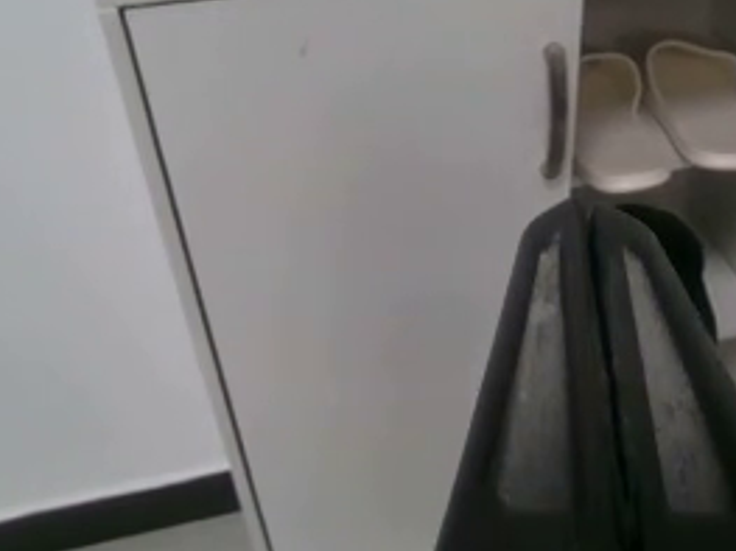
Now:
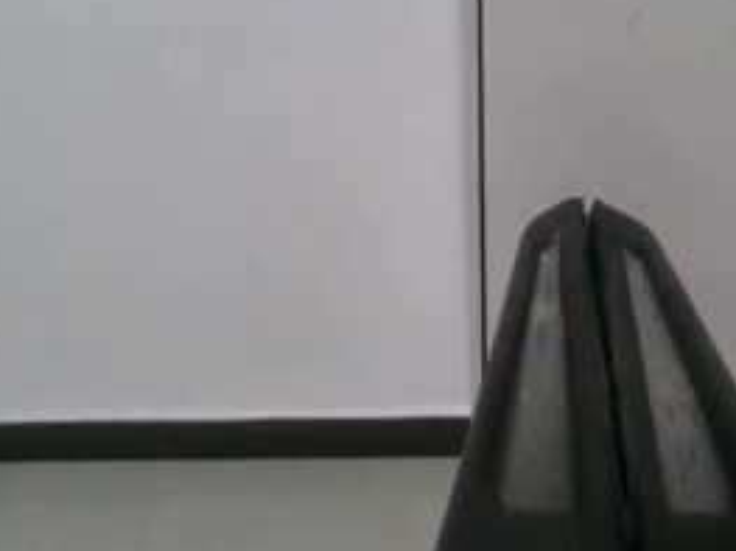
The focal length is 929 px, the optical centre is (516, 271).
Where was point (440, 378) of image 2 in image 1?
[214, 433]
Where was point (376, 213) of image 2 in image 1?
[103, 275]
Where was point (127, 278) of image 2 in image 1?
out of view
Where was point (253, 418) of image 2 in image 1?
[10, 517]
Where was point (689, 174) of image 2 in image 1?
[401, 194]
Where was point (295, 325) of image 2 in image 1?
[36, 410]
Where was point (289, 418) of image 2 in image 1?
[53, 508]
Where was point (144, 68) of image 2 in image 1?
out of view
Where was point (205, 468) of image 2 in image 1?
out of view
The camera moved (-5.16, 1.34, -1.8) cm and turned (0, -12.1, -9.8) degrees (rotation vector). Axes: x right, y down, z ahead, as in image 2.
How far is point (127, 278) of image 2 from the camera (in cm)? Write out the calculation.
In image 1: out of view, so can't triangulate
Estimated depth ≈ 99.2 cm
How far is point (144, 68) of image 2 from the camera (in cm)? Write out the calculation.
In image 1: out of view, so can't triangulate
Estimated depth ≈ 83.1 cm
